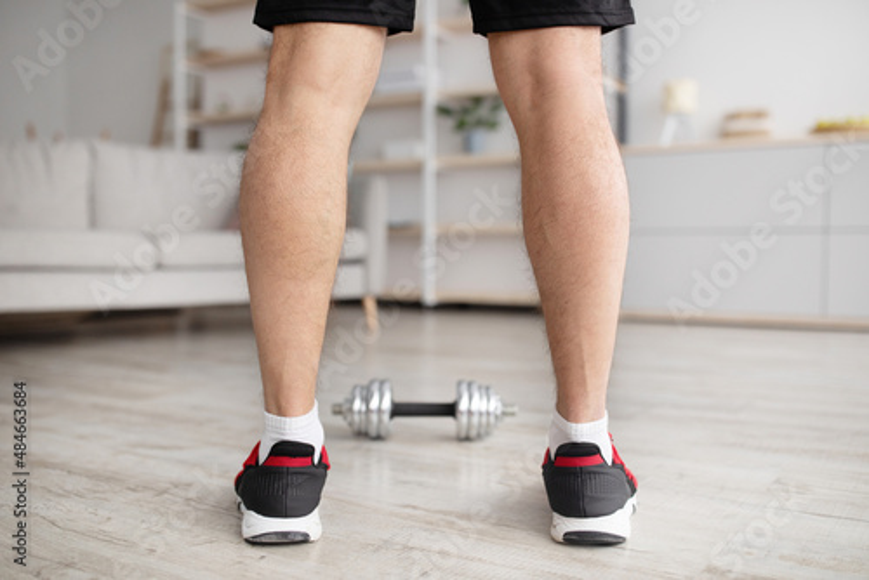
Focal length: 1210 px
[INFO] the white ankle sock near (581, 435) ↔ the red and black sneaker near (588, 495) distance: 0.07 m
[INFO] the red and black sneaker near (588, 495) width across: 0.12 m
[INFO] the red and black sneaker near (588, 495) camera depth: 1.28 m
